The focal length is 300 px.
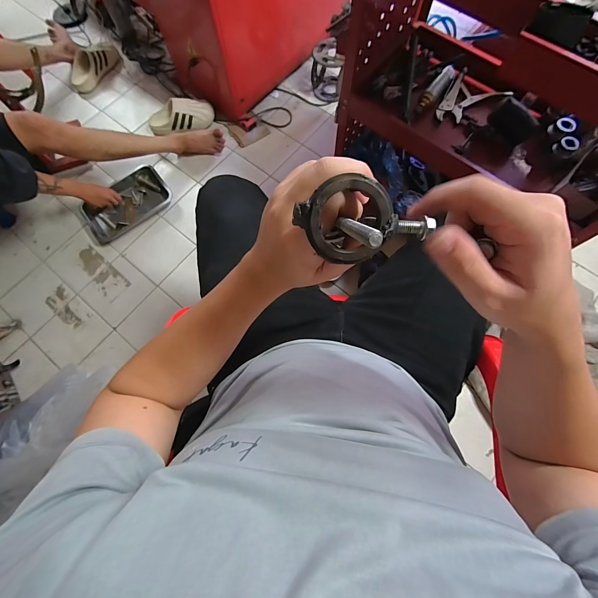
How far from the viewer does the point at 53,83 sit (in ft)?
4.16

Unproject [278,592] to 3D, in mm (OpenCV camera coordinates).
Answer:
(-10, 146, 149)

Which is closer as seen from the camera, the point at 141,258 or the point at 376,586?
the point at 376,586

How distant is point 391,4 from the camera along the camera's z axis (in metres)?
0.69

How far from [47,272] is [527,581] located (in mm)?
1349

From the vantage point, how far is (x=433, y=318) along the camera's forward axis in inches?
16.58

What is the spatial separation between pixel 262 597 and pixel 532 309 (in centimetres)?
21.2

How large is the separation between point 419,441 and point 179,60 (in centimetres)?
152.1

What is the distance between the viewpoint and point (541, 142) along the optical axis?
27.97 inches

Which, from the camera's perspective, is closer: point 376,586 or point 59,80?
point 376,586

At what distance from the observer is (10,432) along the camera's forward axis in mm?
730

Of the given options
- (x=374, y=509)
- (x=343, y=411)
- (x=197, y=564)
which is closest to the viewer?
(x=197, y=564)

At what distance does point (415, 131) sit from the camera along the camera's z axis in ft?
2.48

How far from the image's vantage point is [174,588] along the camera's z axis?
14.6 cm

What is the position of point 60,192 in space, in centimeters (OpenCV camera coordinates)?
(-76.3, -34.1, 96.1)

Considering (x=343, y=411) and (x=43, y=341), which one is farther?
(x=43, y=341)

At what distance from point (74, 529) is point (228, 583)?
0.09m

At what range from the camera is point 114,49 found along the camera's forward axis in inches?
49.48

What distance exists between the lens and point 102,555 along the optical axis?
0.15 meters

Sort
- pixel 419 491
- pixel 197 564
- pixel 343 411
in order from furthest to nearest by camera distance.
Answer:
pixel 343 411 > pixel 419 491 > pixel 197 564

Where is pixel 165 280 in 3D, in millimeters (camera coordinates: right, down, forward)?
(-465, -65, 1046)

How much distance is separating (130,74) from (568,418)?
1.77 m
